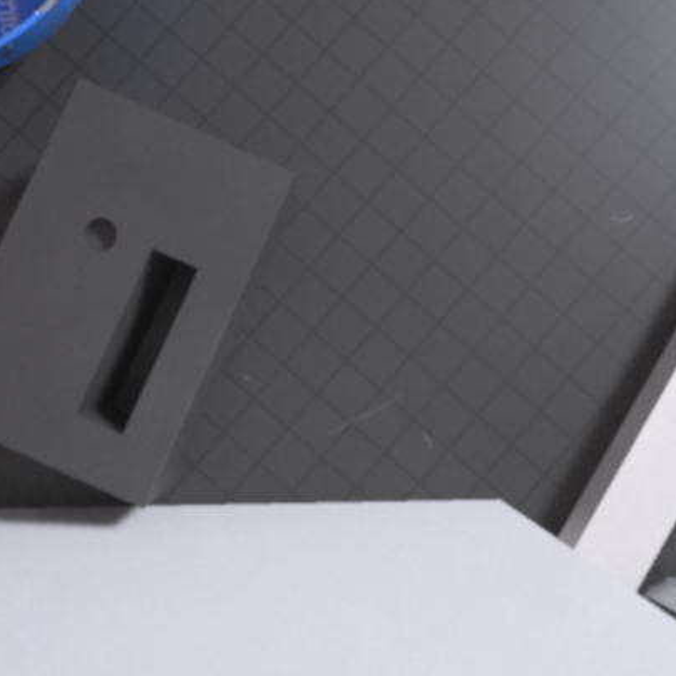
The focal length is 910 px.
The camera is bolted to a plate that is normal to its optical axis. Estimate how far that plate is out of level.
roughly 3 deg
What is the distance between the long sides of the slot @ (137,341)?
roughly 0.5 in
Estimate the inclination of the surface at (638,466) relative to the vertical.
roughly 90 deg
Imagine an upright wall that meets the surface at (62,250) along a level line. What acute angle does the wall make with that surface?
roughly 90 deg
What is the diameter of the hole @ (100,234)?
roughly 0.3 in
